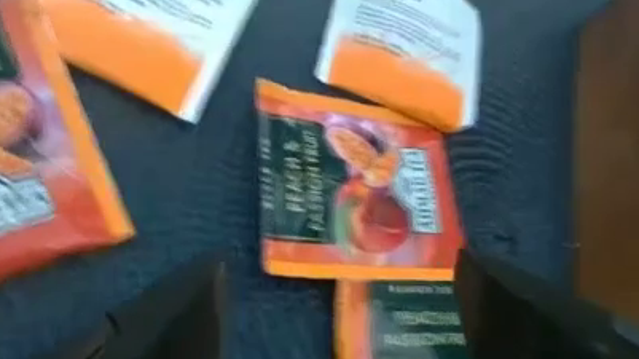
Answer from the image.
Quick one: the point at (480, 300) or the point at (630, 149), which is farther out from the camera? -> The point at (630, 149) is the farther one.
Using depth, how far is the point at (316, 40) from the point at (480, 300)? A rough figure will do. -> roughly 130 mm
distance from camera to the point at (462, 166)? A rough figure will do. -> Estimated at 206 mm.
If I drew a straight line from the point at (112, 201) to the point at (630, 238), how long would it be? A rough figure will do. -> Somewhere around 179 mm.
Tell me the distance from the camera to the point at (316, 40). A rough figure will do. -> 195 mm or so.
